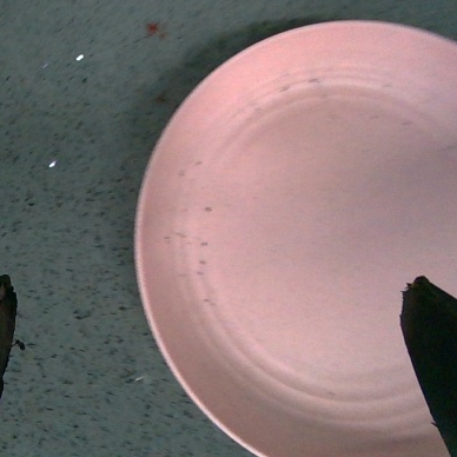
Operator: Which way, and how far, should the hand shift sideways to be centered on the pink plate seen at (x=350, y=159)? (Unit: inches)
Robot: Right 3.7 in
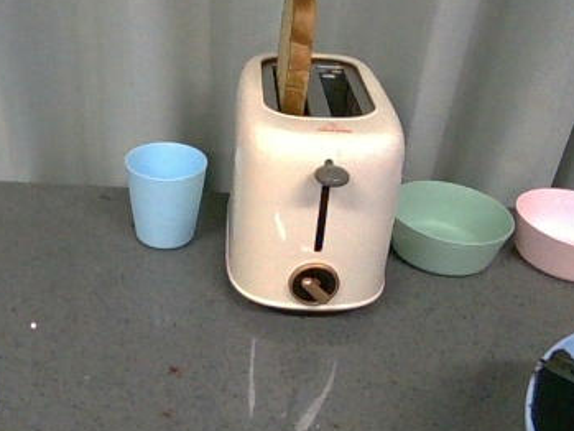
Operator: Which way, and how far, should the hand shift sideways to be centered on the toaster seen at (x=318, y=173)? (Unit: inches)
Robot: Right 2.9 in
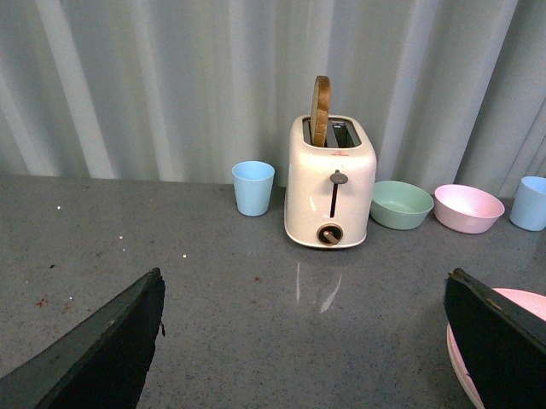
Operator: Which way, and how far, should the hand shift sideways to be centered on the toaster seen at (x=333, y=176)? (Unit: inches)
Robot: Right 2.9 in
